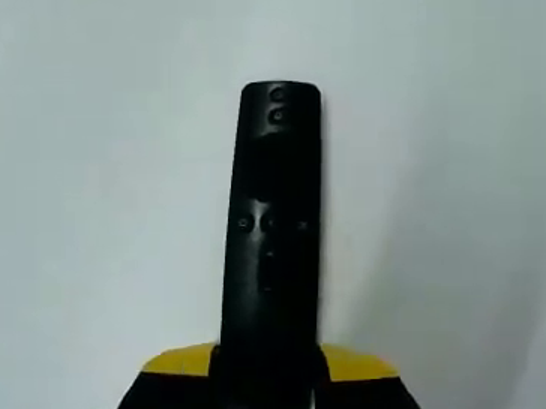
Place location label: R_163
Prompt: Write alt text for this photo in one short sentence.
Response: A slim black remote control sits between yellow-and-black gripper fingers against a plain pale background.

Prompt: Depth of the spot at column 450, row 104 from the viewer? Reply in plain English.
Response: Looks like 15.2 cm.

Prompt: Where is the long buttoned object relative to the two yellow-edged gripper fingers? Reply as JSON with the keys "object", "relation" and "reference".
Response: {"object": "long buttoned object", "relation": "between", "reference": "yellow-edged gripper fingers"}

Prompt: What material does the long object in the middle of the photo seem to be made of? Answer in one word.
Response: Plastic

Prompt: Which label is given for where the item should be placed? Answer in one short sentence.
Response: The item should be placed at R_163.

